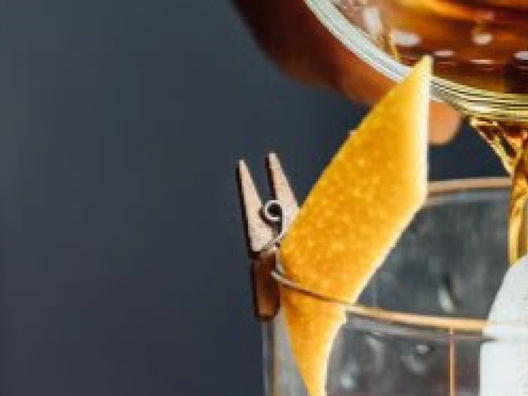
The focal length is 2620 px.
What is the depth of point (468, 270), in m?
0.457
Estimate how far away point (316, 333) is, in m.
0.405
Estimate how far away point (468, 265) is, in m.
0.457
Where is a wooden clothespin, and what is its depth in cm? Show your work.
Position in the image: (265, 232)
Opposite edges: (265, 319), (268, 154)
Size in pixels = √((268 − 265)² + (319 − 154)²) = 165 px
Actual size ≈ 2.6 cm
Distance = focal length × actual size / size in pixels = 2620 × 2.6 / 165 = 41.3 cm
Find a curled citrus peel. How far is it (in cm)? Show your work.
Position in the image: (354, 223)
Opposite edges: (301, 375), (424, 58)
Size in pixels = √((424 − 301)² + (375 − 58)²) = 340 px
Actual size ≈ 5.3 cm
Distance = focal length × actual size / size in pixels = 2620 × 5.3 / 340 = 40.8 cm
